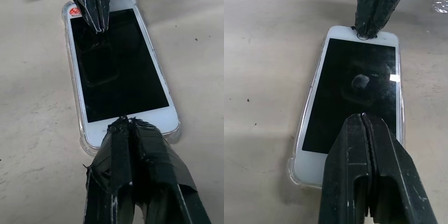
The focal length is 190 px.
Figure out whether the case at (x=292, y=167) or pixel (x=299, y=95) is nearer the camera.

case at (x=292, y=167)

Estimate how far from the lens pixel (x=294, y=158) is. [mm] A rough figure will do. Leave out the unit.

99

Estimate depth: pixel (x=267, y=55). [mm] A rough figure will do. Leave out the unit.

141

How far apart are the case at (x=292, y=167) and pixel (x=267, y=55) in real space, point to point, in mm? A rough figure will do. Leave out the unit.

89

Now determine: pixel (x=431, y=50) or pixel (x=300, y=123), which is farther from the camera?

pixel (x=431, y=50)

Estimate the real-world distance between pixel (x=305, y=146) and pixel (x=300, y=123). [mm] A rough figure will do. Leave out the unit.

15

Say how far pixel (x=431, y=50) is from pixel (x=299, y=95). [mm] A rough figure will do. Leave out the unit.

115

what is distance of pixel (x=305, y=146) to the camera
[mm] A rough figure will do. Leave out the unit.

101

